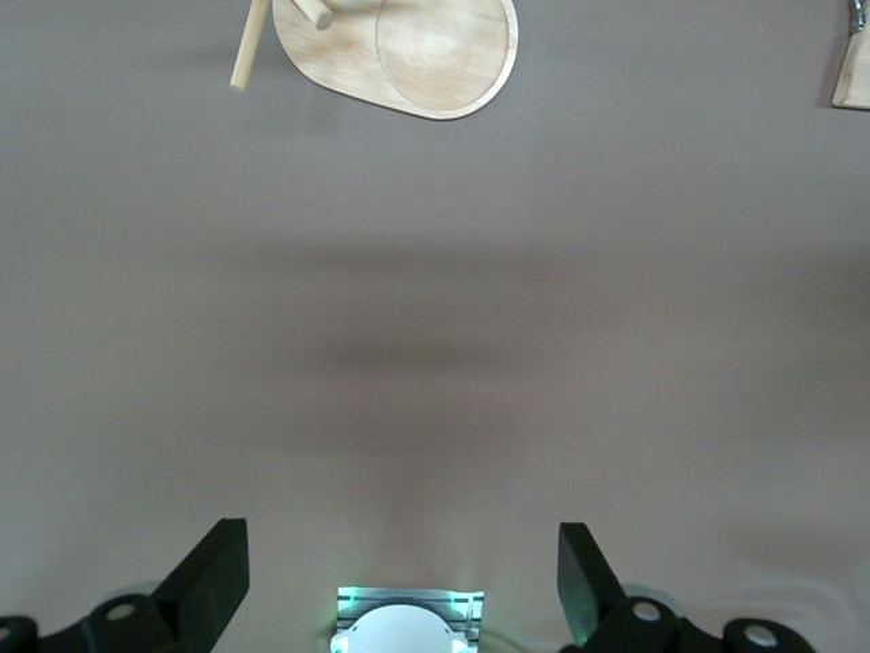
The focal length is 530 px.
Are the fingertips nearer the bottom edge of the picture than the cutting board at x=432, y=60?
yes
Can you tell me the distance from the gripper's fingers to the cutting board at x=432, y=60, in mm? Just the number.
440
